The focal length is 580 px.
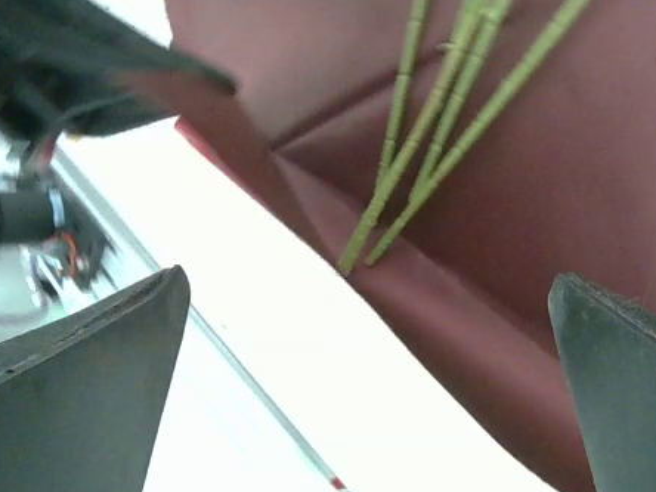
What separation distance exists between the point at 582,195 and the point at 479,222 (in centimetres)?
5.7

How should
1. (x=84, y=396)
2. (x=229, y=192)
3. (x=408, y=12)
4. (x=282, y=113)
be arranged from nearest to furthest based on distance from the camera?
(x=84, y=396)
(x=408, y=12)
(x=282, y=113)
(x=229, y=192)

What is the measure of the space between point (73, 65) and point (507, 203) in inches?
8.42

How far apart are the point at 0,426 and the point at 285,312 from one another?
0.341 m

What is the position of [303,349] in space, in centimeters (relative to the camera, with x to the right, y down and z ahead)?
(-1.6, 7.1, 41.2)

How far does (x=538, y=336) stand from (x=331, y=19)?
22.8 cm

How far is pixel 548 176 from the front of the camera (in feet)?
0.907

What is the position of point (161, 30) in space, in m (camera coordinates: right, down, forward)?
(-0.141, -0.184, 0.494)

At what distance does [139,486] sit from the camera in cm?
12.8

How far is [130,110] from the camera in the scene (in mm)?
272

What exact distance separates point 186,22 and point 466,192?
28.9cm

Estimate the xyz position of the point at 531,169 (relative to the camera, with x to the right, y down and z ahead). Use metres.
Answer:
(0.102, -0.039, 0.283)

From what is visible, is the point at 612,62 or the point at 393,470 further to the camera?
the point at 393,470

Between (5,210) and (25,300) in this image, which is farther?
(25,300)

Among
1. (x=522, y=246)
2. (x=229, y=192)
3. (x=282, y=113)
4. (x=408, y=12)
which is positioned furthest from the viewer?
(x=229, y=192)

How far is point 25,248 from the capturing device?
67.6 centimetres

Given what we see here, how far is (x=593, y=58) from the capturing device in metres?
0.255

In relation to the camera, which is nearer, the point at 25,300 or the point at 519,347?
the point at 519,347

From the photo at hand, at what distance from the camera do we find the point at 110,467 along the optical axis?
113 mm

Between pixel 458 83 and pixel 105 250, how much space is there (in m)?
0.423

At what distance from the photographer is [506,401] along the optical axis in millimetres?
300

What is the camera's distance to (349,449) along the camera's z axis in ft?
1.288

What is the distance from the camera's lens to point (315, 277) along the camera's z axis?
0.396 m
